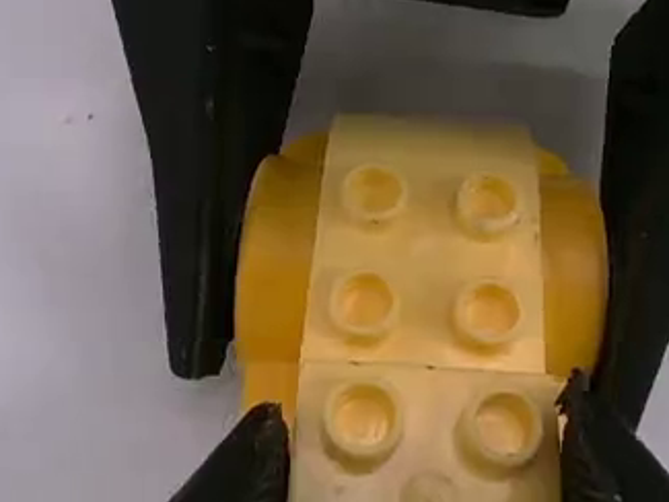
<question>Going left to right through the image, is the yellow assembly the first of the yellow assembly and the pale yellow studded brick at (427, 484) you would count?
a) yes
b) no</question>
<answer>b</answer>
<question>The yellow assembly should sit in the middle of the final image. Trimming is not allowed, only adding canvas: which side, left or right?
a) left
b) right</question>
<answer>b</answer>
